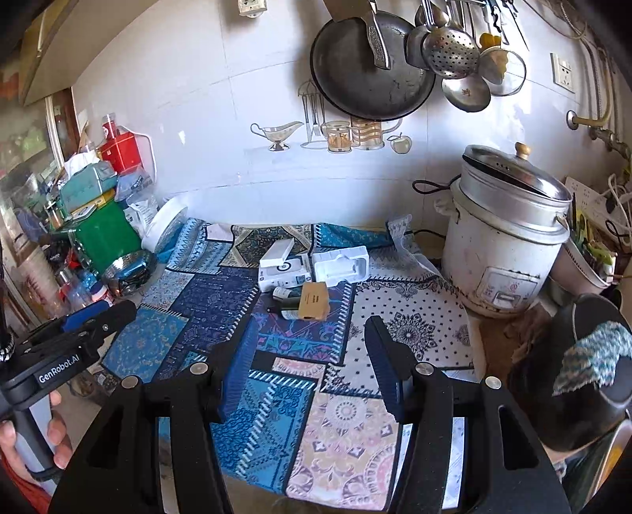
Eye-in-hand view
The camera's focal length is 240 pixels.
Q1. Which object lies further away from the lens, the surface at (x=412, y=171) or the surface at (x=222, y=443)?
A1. the surface at (x=412, y=171)

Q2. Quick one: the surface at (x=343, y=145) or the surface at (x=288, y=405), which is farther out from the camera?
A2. the surface at (x=343, y=145)

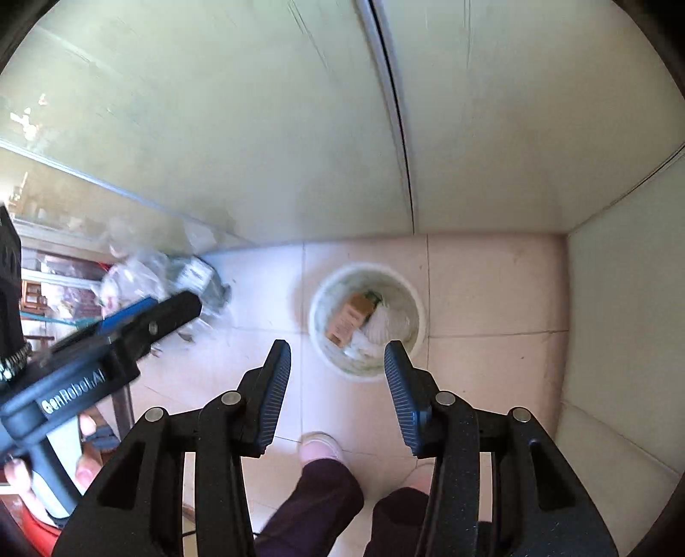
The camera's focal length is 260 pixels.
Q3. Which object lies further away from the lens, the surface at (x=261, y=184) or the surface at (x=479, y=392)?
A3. the surface at (x=479, y=392)

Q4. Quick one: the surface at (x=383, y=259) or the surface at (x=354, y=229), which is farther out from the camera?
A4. the surface at (x=383, y=259)

